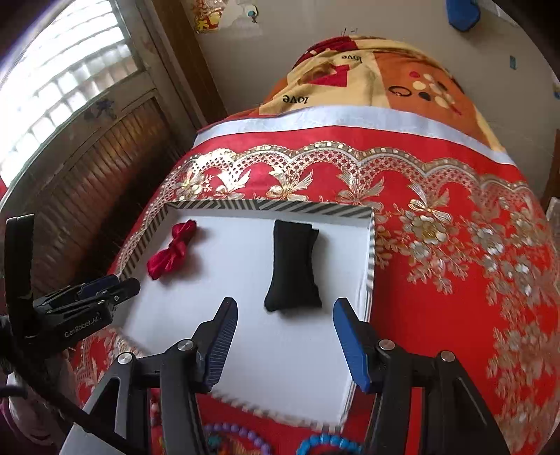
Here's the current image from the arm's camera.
The distance between the camera and the point at (304, 119) comes out to 34.0 centimeters.
The depth at the point at (435, 191) is 25.1 centimeters.
Checking the point at (349, 195) against the point at (198, 350), the farther from the camera turns out to be the point at (349, 195).
Seen from the camera, the point at (191, 201) lies at a depth of 31.0 centimeters.
The z-distance from the camera to the point at (130, 293) is 17.6 centimeters.
From where the picture was taken, the point at (269, 176) is about 33.2 centimeters away.
The distance from the point at (269, 176) to the point at (191, 201) is 13.0 centimeters.
